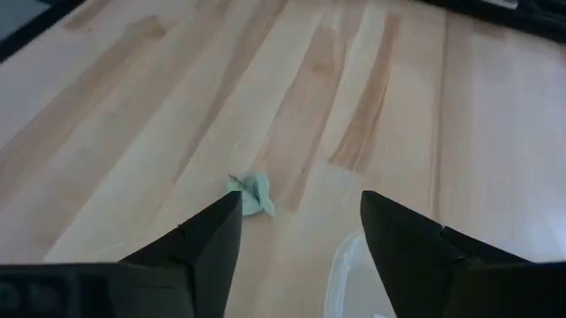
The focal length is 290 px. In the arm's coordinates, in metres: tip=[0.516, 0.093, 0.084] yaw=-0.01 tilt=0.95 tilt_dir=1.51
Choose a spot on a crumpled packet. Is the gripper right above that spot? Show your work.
Crumpled packet: pixel (250, 194)
Where the gripper would land: (288, 264)
Gap right in the picture ~ -0.026 m
Gap up in the picture ~ 0.043 m
Picture right, in the arm's axes = (cos(yaw), sin(yaw)) = (cos(-0.01), sin(-0.01)) = (1.000, -0.010)
Picture up, in the arm's axes = (-sin(yaw), cos(yaw)) = (0.010, 1.000)
Move = gap right * picture right + gap up * picture up = -0.026 * (1.000, -0.010) + 0.043 * (0.010, 1.000) = (-0.026, 0.043) m
Goal = tip + move = (0.516, 0.093) + (-0.026, 0.043) = (0.490, 0.136) m
Length of the move = sqrt((-0.026)**2 + 0.043**2) = 0.050 m
Lined up (within 0.02 m)? 0.050 >= 0.02, so no
